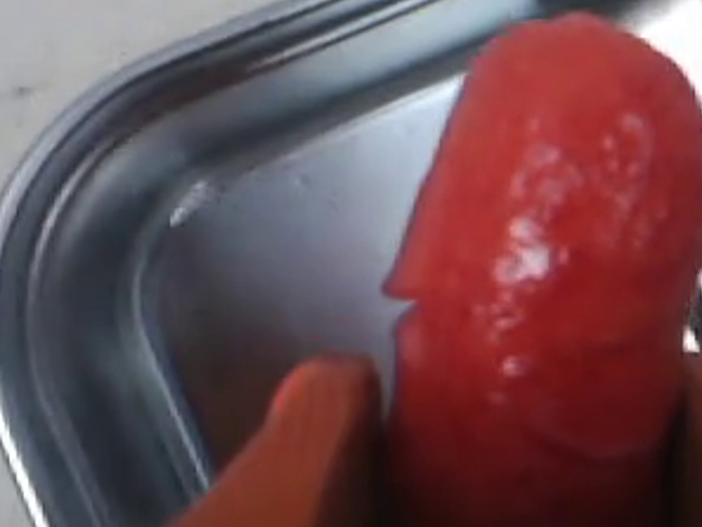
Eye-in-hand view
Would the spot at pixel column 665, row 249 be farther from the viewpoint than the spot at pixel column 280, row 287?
No
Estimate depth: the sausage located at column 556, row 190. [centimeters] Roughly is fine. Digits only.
9
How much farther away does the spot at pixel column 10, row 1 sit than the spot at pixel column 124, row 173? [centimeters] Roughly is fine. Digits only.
4
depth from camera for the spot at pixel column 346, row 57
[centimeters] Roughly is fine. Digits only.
19
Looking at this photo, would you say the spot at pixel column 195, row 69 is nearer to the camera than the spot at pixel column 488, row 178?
No
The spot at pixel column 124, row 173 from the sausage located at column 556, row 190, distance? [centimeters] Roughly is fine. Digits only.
11
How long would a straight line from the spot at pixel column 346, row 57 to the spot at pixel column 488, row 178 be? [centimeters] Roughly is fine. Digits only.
10
